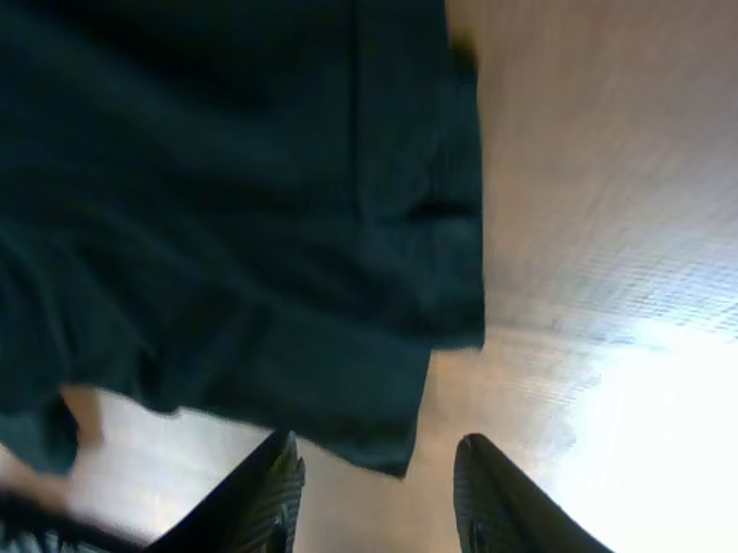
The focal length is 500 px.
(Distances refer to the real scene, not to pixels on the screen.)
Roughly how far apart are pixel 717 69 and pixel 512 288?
0.11 m

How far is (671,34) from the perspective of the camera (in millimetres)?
167

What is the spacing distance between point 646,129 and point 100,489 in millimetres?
508

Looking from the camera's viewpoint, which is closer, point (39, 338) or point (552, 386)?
point (552, 386)

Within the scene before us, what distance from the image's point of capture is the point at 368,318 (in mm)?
249

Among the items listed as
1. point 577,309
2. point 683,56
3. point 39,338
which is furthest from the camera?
point 39,338

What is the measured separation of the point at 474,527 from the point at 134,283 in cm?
26.9

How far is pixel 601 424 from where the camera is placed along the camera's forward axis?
246mm

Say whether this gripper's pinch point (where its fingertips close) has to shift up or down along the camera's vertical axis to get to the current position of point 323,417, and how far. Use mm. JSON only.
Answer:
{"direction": "down", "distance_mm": 49}

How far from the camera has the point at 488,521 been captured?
0.07 m

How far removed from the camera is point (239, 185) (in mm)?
243

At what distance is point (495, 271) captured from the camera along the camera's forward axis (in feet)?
0.75

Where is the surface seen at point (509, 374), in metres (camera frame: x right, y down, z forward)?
(0.071, 0.049, 0.251)

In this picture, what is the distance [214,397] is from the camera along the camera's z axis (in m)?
0.31

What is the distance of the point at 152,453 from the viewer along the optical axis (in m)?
0.40

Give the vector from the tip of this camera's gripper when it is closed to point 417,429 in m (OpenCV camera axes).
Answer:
(0.027, 0.054, 0.194)

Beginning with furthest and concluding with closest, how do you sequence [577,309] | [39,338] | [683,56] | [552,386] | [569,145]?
1. [39,338]
2. [552,386]
3. [577,309]
4. [569,145]
5. [683,56]

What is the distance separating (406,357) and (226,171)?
13.0 cm

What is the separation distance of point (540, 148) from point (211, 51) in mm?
150

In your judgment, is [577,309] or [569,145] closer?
[569,145]

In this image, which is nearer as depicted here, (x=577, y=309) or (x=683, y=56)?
(x=683, y=56)

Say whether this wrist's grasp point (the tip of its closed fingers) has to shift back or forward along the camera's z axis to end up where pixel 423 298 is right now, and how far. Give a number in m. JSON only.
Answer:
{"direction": "forward", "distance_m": 0.140}

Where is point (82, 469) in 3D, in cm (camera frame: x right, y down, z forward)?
(-25.9, 17.4, 45.0)

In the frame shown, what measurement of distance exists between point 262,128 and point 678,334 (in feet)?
0.67

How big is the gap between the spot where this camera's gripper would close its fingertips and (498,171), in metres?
0.15

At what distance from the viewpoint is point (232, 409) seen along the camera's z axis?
31.8cm

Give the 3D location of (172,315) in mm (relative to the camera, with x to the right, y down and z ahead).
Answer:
(-117, 23, 300)
